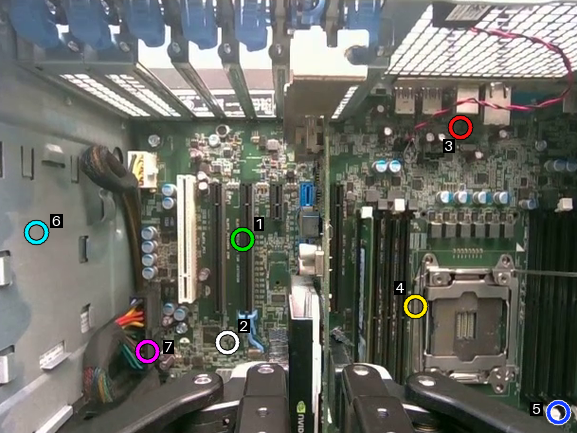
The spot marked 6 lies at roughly 163 mm from the camera.
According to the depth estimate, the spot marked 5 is 257 mm from the camera.
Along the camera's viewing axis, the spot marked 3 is 259 mm out.
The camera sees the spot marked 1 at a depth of 260 mm.
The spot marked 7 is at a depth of 240 mm.
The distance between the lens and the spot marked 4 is 262 mm.
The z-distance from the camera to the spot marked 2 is 264 mm.
